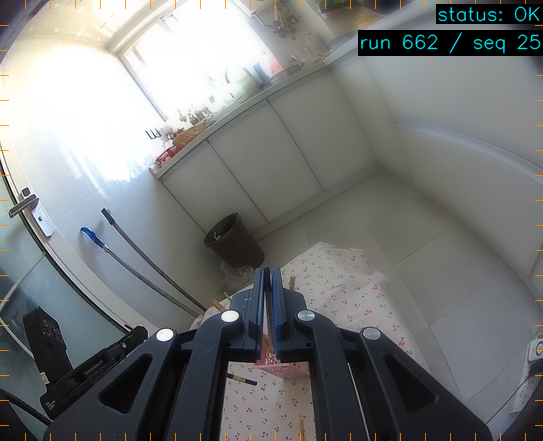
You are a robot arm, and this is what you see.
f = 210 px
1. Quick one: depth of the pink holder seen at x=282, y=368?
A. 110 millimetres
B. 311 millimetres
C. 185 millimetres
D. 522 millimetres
B.
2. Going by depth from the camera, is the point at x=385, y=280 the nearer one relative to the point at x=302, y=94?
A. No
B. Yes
B.
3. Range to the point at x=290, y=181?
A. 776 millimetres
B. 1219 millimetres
B.
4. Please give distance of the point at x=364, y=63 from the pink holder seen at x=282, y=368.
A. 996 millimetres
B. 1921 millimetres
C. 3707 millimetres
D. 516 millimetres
A.
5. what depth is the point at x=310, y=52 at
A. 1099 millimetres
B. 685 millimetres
A.
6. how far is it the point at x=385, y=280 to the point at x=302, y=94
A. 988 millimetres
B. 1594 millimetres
A.
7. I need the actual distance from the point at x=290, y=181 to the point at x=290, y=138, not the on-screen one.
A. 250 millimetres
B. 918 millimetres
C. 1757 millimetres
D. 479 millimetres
A.
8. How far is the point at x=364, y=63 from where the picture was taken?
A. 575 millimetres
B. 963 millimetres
A.
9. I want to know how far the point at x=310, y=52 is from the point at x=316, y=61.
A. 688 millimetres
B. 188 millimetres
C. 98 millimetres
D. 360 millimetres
B.
